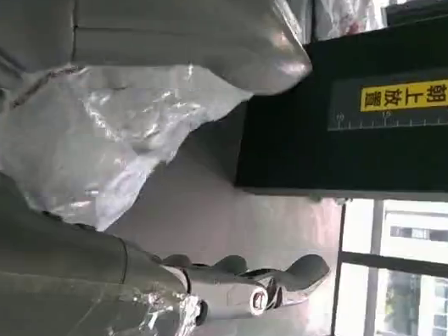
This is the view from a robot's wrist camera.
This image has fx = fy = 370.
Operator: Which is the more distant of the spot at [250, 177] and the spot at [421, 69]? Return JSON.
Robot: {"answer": "spot at [250, 177]"}
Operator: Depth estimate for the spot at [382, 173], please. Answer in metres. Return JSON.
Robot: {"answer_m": 0.28}
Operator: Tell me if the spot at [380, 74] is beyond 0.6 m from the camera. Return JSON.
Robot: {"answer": false}
